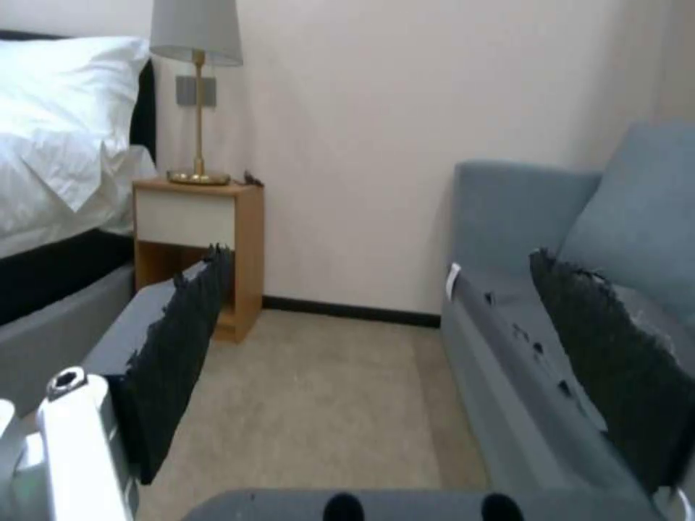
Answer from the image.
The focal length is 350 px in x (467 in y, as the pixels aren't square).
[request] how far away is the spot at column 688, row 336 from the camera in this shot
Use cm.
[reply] 76.9 cm
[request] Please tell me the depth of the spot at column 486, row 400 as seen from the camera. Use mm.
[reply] 845 mm
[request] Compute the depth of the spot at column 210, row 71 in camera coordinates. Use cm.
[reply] 153.1 cm
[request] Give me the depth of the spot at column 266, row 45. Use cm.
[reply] 149.6 cm
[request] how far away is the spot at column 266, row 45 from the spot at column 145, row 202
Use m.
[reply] 0.697 m
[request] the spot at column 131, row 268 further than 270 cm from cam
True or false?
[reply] False
